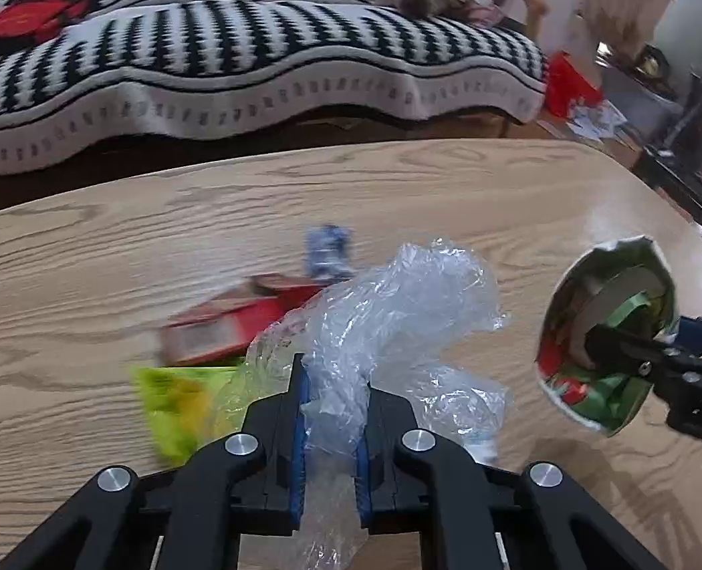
- quick q: point x=519, y=52 farther from cam than the wood table near x=456, y=204?
Options: No | Yes
- Yes
- Am I right that point x=237, y=519 is closer to the camera than point x=254, y=268, or not?
Options: No | Yes
- Yes
- Which is closer to the camera if you compare point x=13, y=447 and point x=562, y=127?
Options: point x=562, y=127 | point x=13, y=447
- point x=13, y=447
- What's the depth to point x=505, y=105?
Options: 60 centimetres | 96 centimetres
- 96 centimetres
- How far does point x=548, y=144 lie from the point of view of this shot?
Options: 54 centimetres | 30 centimetres | 17 centimetres | 97 centimetres
- 54 centimetres
- Roughly how far is point x=13, y=447 from the wood table near x=456, y=204 in the actual scene?
Options: 77 centimetres | 42 centimetres
- 42 centimetres
